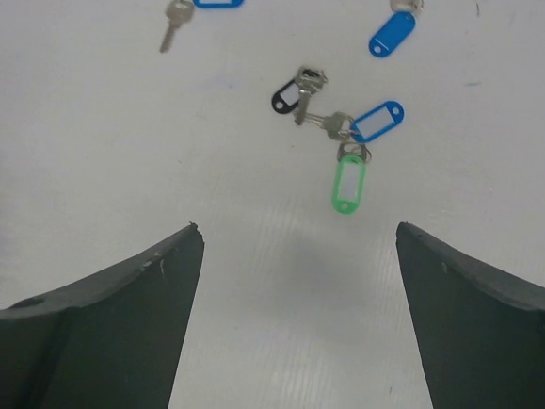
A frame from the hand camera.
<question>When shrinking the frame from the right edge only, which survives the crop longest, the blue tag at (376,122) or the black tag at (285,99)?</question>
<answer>The black tag.</answer>
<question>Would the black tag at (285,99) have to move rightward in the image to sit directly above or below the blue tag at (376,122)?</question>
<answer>Yes.</answer>
